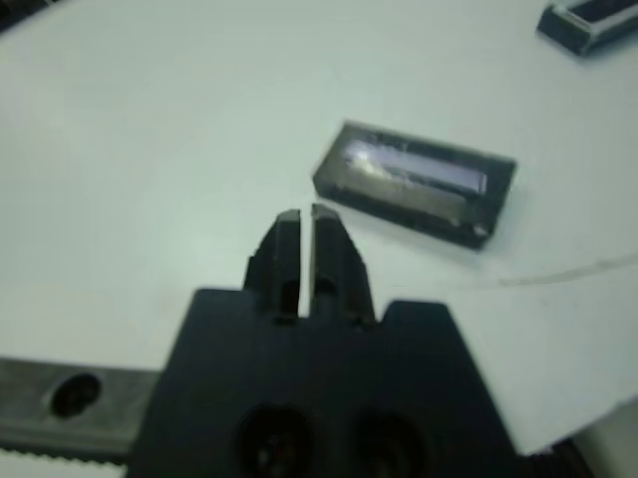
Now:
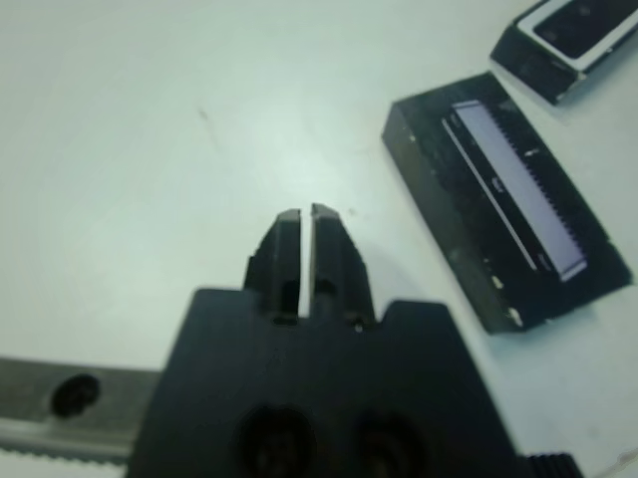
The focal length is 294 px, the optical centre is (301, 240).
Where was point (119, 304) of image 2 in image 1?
[271, 154]
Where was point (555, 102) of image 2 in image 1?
[579, 53]
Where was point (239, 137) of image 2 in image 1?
[352, 73]
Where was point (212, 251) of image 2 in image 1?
[327, 131]
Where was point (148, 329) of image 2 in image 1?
[285, 167]
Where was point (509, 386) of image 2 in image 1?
[513, 214]
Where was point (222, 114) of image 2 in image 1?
[343, 60]
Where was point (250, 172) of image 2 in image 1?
[356, 92]
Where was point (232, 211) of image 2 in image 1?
[342, 112]
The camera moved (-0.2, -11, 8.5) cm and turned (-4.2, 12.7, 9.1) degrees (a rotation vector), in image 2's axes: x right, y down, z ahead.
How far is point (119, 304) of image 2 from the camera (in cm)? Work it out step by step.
Match in image 1: (271, 154)
Lens distortion: small
Without the rotation = (271, 154) rotated by (4.2, -12.7, -9.1) degrees = (185, 136)
Parallax in y = 136 - 304 = -168 px
Pixels from centre = 136 - 240 = -104 px
Depth = (focal length * move down - pixels from centre * move ahead) / parallax = (294 * (-11) - (-104) * 8.5) / (-168) = (-3234 - (-884)) / (-168) = -2350 / (-168) = 14.0 cm
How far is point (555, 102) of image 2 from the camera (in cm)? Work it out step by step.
Match in image 1: (579, 53)
Lens distortion: too large to triangulate
Depth by eye ≈ 16.0 cm
